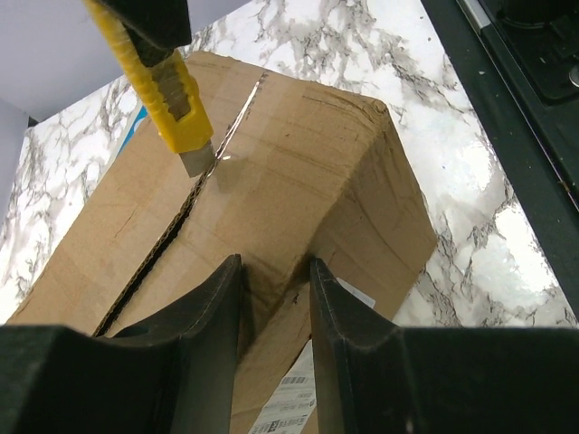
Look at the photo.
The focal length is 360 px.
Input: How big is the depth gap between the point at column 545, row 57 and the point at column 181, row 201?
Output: 12.5 centimetres
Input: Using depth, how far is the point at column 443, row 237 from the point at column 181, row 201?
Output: 21.3 centimetres
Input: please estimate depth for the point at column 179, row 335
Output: 6.8 centimetres
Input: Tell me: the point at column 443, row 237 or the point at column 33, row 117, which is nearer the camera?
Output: The point at column 443, row 237
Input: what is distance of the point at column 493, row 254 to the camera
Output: 26.9 centimetres
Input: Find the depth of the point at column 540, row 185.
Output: 27.6 centimetres
